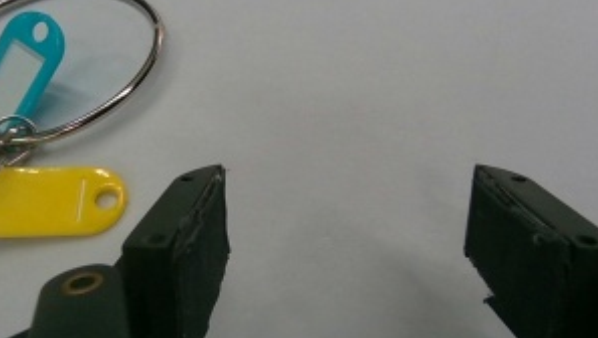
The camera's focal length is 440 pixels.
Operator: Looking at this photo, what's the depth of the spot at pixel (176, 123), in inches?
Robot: 6.1 in, roughly.
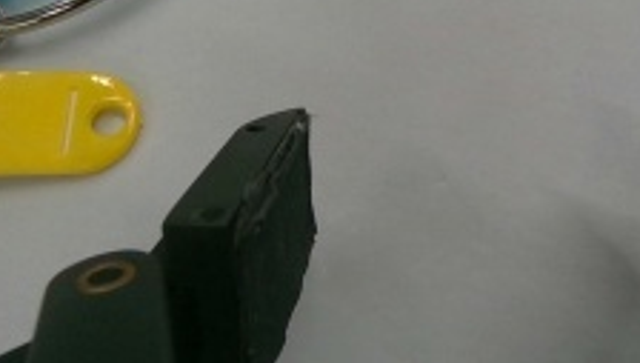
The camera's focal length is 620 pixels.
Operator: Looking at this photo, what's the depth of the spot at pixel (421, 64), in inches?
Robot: 5.3 in, roughly.
